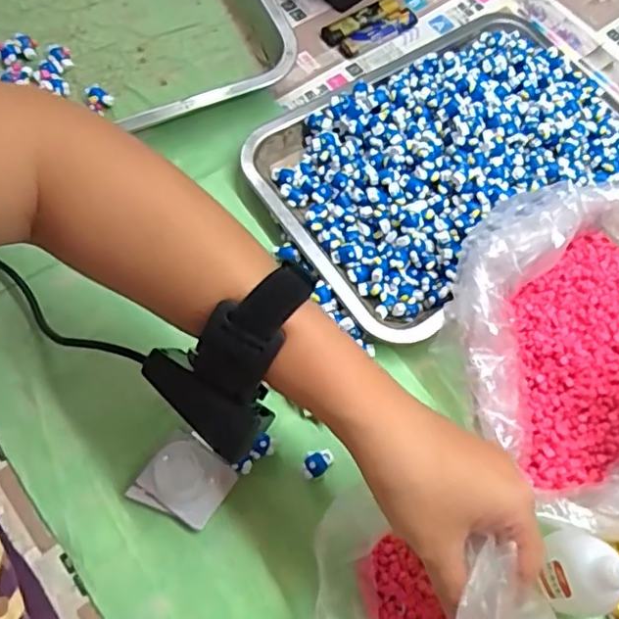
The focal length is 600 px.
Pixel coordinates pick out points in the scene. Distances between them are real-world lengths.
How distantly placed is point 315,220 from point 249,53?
0.637 feet

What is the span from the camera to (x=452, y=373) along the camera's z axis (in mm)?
394

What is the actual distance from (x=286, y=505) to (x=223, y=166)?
26.2 centimetres

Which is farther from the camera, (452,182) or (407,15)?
(407,15)

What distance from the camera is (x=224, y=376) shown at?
0.302 m

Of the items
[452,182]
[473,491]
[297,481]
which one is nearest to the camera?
[473,491]

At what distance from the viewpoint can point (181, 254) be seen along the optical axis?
0.914 feet

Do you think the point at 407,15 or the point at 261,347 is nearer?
the point at 261,347

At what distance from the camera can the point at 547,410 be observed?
0.388 m

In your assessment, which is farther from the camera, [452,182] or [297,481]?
[452,182]

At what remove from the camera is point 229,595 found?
1.180 feet

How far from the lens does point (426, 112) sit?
1.494 feet

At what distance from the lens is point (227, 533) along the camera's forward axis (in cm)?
37.2

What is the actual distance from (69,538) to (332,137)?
1.074 feet

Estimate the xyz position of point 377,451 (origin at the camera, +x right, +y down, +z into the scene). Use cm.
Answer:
(3.2, 6.4, 27.6)

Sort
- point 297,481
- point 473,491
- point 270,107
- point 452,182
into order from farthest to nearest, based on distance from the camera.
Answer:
point 270,107, point 452,182, point 297,481, point 473,491

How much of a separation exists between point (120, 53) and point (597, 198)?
1.358 ft

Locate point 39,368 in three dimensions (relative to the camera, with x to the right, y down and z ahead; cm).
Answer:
(-17.5, 3.8, 41.3)

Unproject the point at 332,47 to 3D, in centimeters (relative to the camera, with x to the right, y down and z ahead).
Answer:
(2.3, -24.2, 53.6)

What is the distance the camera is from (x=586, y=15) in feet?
1.835

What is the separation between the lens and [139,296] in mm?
300

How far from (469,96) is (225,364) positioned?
299 mm

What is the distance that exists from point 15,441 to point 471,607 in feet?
0.952
